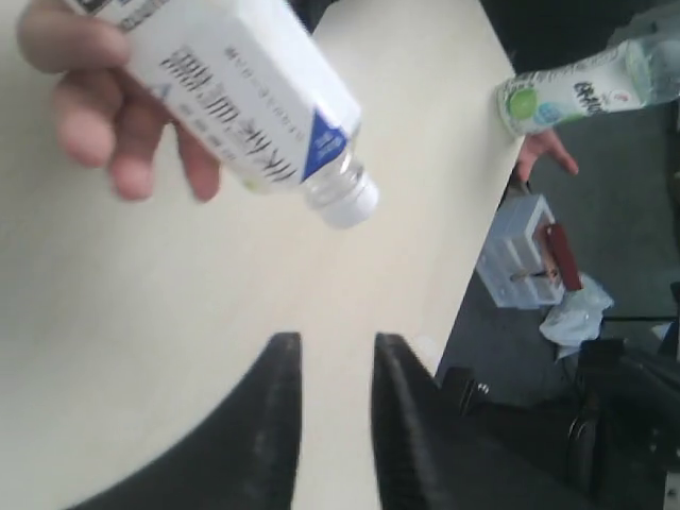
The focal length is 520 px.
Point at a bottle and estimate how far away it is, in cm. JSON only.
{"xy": [633, 74], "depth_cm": 44.7}
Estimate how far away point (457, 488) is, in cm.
6.2
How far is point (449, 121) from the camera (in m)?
0.507
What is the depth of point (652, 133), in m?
3.754
